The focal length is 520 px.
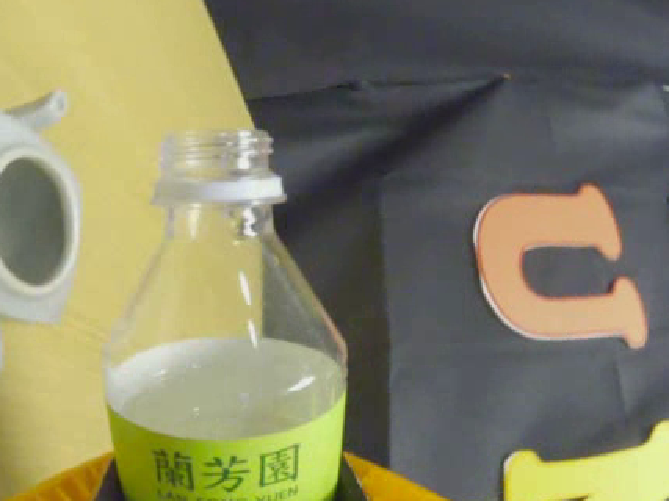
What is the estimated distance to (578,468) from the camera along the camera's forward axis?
0.587 meters

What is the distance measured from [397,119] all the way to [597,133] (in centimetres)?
34.9

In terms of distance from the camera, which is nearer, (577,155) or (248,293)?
(248,293)

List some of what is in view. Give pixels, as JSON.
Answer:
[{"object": "water bottle", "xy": [226, 403]}]

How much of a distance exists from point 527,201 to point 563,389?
31.2 cm

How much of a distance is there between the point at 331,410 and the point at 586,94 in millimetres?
879

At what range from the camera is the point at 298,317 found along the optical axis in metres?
0.108

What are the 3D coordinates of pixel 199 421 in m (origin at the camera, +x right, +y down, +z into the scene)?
(-0.025, 0.038, 0.093)

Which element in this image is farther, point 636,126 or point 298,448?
point 636,126

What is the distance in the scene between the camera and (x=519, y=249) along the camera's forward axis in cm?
73.1

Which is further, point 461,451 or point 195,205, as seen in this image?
point 461,451

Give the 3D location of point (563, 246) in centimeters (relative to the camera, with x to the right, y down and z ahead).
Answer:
(34.9, -1.2, 73.1)

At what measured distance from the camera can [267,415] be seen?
9.7 centimetres

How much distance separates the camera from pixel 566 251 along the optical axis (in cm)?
72.8

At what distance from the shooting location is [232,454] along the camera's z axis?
0.308ft

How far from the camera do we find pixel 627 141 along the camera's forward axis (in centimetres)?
77.5

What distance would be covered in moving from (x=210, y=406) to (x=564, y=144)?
82.3 centimetres

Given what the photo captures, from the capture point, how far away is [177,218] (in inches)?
4.17
